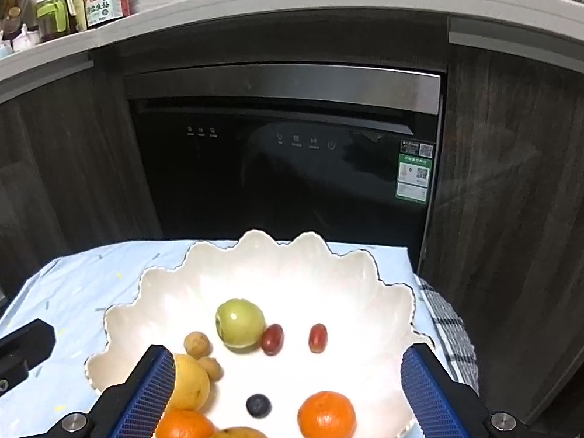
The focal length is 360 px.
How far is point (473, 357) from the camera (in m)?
0.313
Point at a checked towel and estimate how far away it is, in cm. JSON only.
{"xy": [448, 333], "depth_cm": 34.1}
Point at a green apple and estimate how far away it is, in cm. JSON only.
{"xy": [240, 323], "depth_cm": 32.0}
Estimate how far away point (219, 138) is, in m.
0.579
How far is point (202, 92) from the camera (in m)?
0.540
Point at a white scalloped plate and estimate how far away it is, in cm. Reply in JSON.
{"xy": [353, 281], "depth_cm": 34.5}
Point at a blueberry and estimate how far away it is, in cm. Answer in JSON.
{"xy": [258, 405], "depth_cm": 27.8}
